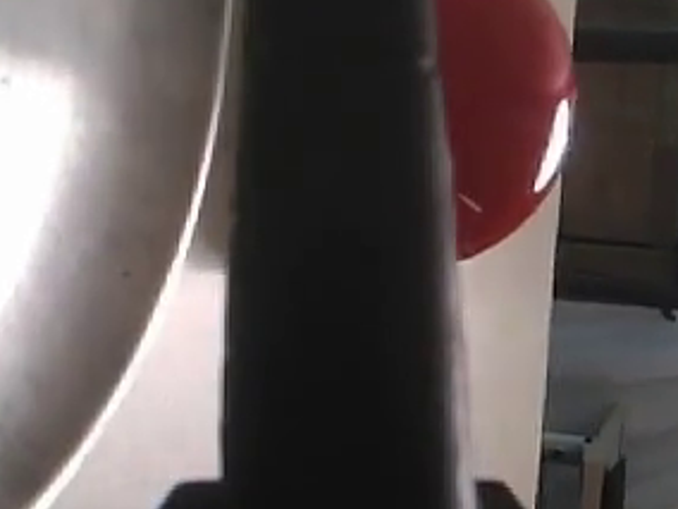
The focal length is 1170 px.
depth check: the spot at (56, 132) beyond the spot at (268, 421)?
a. No b. Yes
b.
For the spot at (96, 60) and the spot at (407, 287), how much farther from the camera is the first?
a. 2 in b. 1 in c. 5 in d. 10 in
c.
What's the distance to the spot at (433, 309) from the camera position?
a. 2 in b. 4 in
b.
What's the range from the camera to the spot at (294, 154)?
a. 1 in b. 8 in c. 4 in d. 2 in
c.
Could you tell me how far apart the spot at (268, 421) and the spot at (56, 132) really are?
a. 3 in b. 1 in c. 5 in
c.
Check whether the distance from the camera to the spot at (299, 486) is below 2 in.
a. No b. Yes
a.
